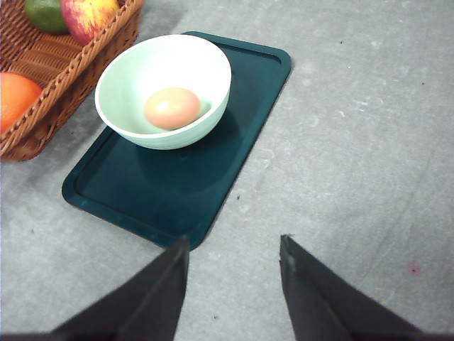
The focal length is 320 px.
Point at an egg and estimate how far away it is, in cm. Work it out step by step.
Location: (171, 108)
Edges: (144, 108), (200, 108)
Size in the image = 200 - 144 = 56 px
Real size ~ 5.8 cm
Distance = focal length * real size / size in the image = 320 * 5.8 / 56 = 33.1 cm
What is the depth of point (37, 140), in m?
0.35
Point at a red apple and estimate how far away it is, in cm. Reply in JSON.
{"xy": [86, 17], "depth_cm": 37.5}
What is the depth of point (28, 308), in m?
0.28
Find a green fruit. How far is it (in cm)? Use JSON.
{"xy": [43, 12], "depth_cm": 41.4}
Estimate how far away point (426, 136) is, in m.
0.32
